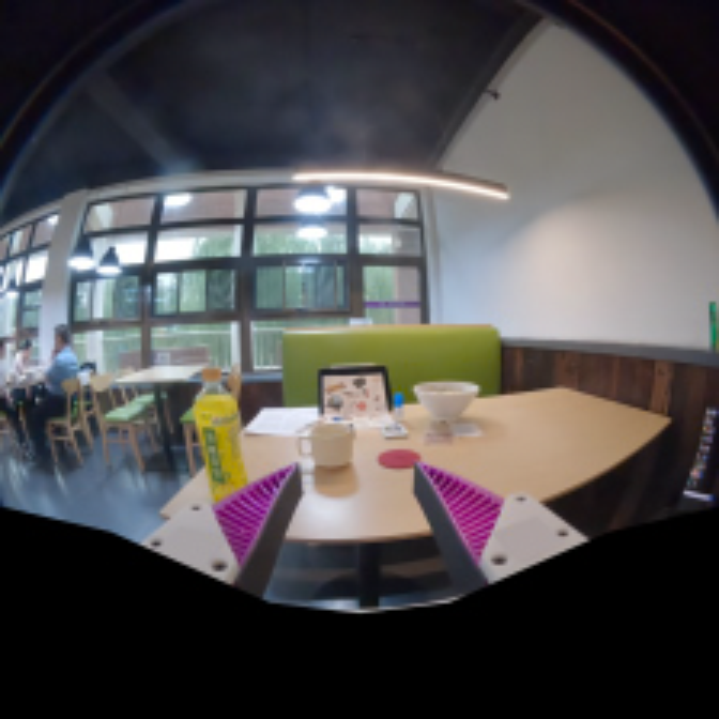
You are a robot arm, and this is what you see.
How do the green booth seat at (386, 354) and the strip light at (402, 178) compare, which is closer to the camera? The strip light is closest.
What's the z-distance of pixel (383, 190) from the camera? Depth: 3.39 m.
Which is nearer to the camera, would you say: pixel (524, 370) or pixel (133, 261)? Pixel (524, 370) is closest.
